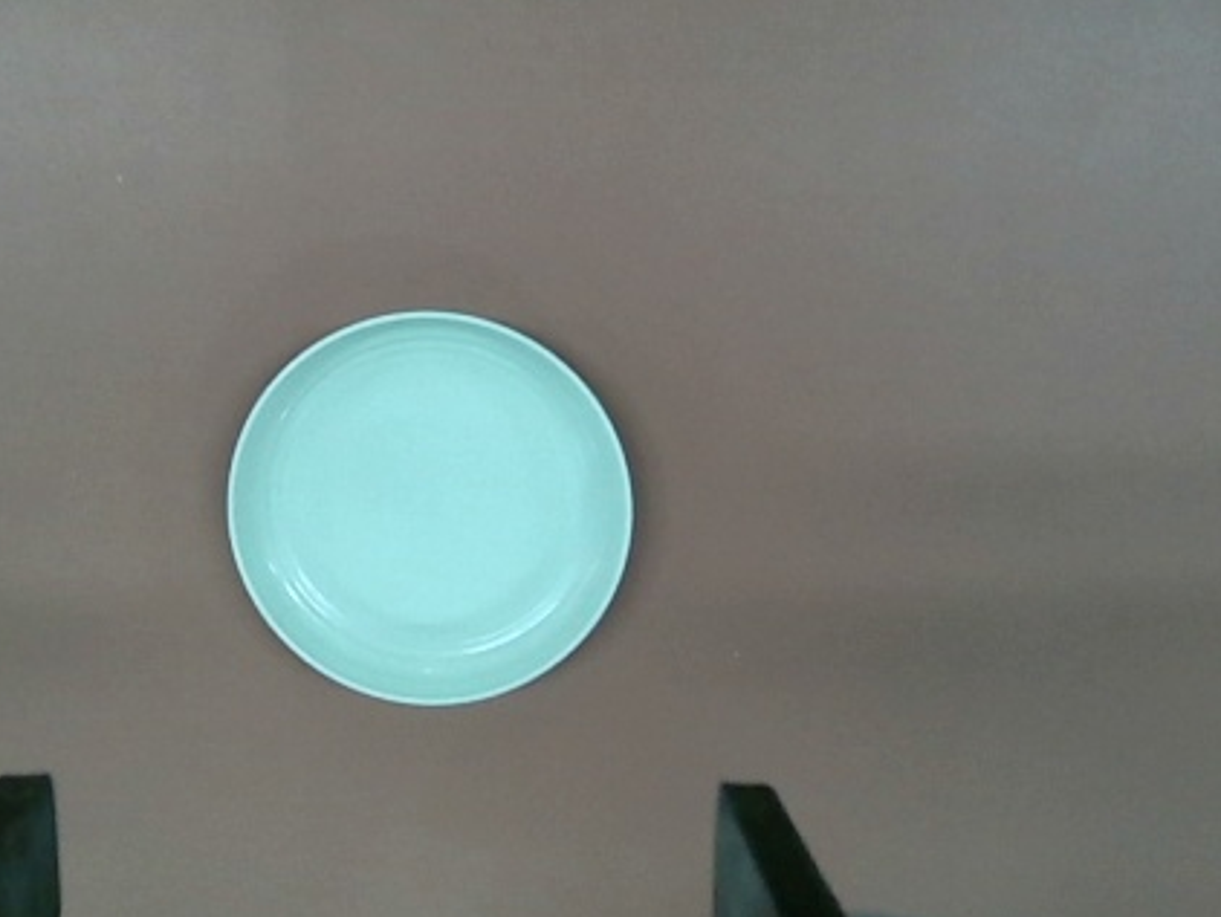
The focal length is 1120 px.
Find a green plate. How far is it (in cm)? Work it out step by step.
Location: (429, 510)
Edges: (227, 509), (632, 509)
Span in the image = 632 - 227 = 405 px
Physical span: about 20.0 cm
Depth = focal length * physical span / span in the image = 1120 * 20.0 / 405 = 55.3 cm
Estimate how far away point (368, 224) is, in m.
0.551
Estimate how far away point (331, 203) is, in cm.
55.0
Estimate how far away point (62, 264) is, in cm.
56.3
